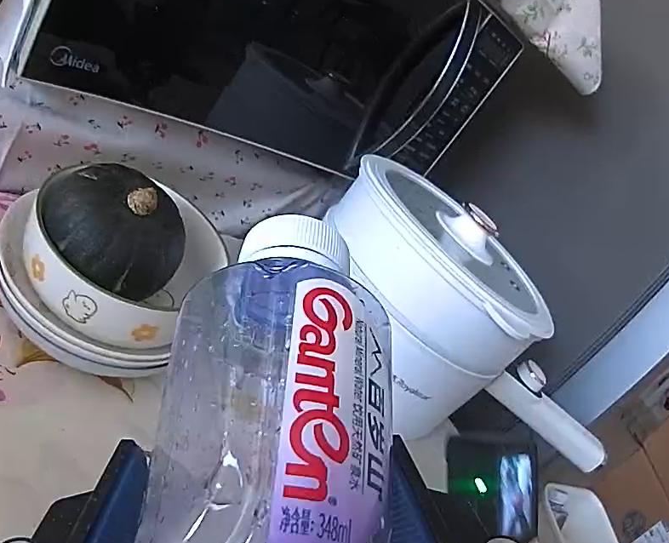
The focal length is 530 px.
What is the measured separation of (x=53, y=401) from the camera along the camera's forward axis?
0.297 m

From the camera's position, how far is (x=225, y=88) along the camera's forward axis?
43.2 centimetres

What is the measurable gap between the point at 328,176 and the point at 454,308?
0.278m

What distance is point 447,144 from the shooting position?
603 millimetres

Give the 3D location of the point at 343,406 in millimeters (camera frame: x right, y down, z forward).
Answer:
(2, 29, 110)

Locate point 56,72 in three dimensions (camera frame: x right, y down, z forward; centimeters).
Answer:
(-20.2, -15.6, 33.5)

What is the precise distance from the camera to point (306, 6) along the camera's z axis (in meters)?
0.408

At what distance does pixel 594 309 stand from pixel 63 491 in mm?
622

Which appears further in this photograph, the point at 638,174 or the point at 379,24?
the point at 638,174

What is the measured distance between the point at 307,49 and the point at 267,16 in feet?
0.180

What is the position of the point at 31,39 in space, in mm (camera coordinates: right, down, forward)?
(-209, -175, 306)

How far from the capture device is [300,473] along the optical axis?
9.7cm

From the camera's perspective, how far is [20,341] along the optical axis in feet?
1.024

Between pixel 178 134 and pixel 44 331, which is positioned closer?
pixel 44 331

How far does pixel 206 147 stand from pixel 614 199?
50.9cm

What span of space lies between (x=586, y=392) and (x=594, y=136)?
339 mm

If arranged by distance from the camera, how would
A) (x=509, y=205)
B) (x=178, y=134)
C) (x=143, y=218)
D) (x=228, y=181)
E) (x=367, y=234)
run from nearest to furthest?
1. (x=143, y=218)
2. (x=367, y=234)
3. (x=178, y=134)
4. (x=228, y=181)
5. (x=509, y=205)

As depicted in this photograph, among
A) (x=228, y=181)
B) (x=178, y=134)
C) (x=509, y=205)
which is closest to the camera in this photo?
(x=178, y=134)

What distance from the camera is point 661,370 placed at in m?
0.575

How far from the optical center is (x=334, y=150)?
1.794 ft

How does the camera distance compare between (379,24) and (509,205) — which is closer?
(379,24)

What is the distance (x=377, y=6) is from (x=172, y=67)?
19.3 cm

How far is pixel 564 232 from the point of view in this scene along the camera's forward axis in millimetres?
664
